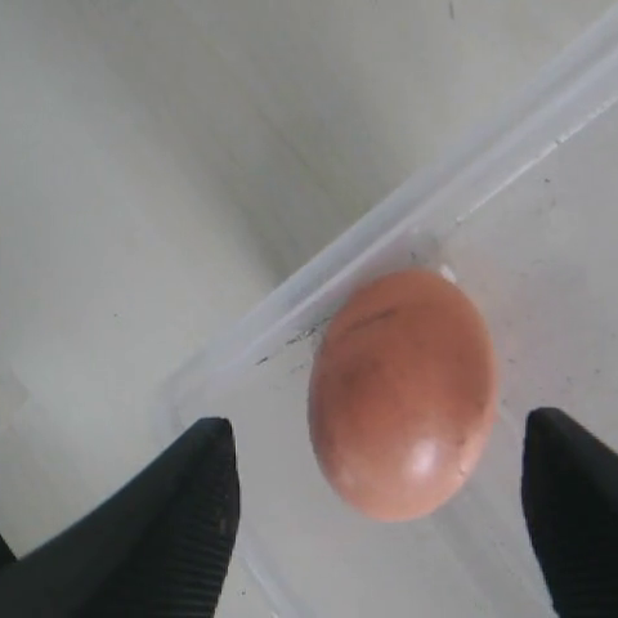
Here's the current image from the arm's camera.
For a straight-on approach to the brown egg, what lateral and vertical repositioning does the gripper need first?
=> right by 0.5 centimetres, up by 1.0 centimetres
How far does the hand have to reach forward to get level with the brown egg?
=> 1.1 centimetres
